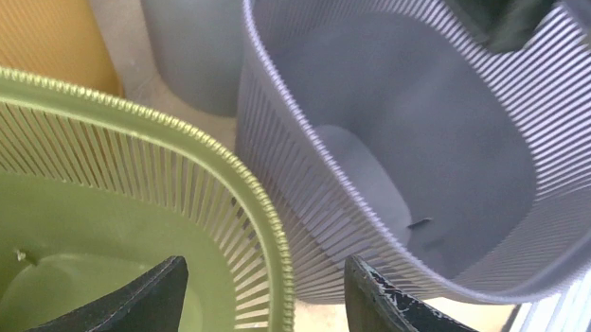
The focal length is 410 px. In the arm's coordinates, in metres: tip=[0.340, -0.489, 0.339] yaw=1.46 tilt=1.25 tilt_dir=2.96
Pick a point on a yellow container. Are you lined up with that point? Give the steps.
Yellow container: pixel (2, 14)
Spot straight below the gripper: (256, 276)
Offset right in the picture ≈ -0.148 m
Offset up in the picture ≈ 0.151 m
Picture right, in the arm's axes = (cos(yaw), sin(yaw)) = (cos(1.46), sin(1.46)) = (0.111, 0.994)
Picture up, in the arm's axes = (-sin(yaw), cos(yaw)) = (-0.994, 0.111)
Move = offset right × picture right + offset up × picture up = -0.148 × (0.111, 0.994) + 0.151 × (-0.994, 0.111) = (-0.167, -0.130) m
Goal = tip + move = (0.340, -0.489) + (-0.167, -0.130) = (0.173, -0.619) m
Distance to move = √((-0.167)² + (-0.130)²) = 0.212 m
Lined up (within 0.02 m)? 0.212 ≥ 0.02, so no
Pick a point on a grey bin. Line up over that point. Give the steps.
Grey bin: pixel (464, 164)
Spot straight below the gripper: (256, 276)
Offset right in the picture ≈ 0.226 m
Offset up in the picture ≈ 0.154 m
Picture right, in the arm's axes = (cos(yaw), sin(yaw)) = (cos(1.46), sin(1.46)) = (0.111, 0.994)
Picture up, in the arm's axes = (-sin(yaw), cos(yaw)) = (-0.994, 0.111)
Move = offset right × picture right + offset up × picture up = 0.226 × (0.111, 0.994) + 0.154 × (-0.994, 0.111) = (-0.128, 0.242) m
Goal = tip + move = (0.340, -0.489) + (-0.128, 0.242) = (0.212, -0.247) m
Distance to move = √((-0.128)² + 0.242²) = 0.274 m
Already lined up (within 0.02 m)? 0.274 ≥ 0.02, so no
